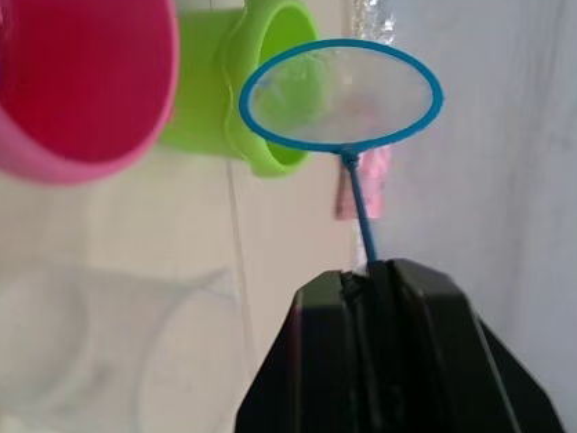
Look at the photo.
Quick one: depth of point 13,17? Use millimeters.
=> Maybe 249 mm.
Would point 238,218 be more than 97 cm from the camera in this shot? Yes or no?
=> no
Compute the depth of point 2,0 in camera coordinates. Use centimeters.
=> Point 2,0 sits about 24.5 cm away.
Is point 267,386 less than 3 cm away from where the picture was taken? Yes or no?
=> no
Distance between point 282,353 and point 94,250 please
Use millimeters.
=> My estimate is 297 mm.
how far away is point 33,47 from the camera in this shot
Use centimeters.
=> It's about 25.3 cm away.
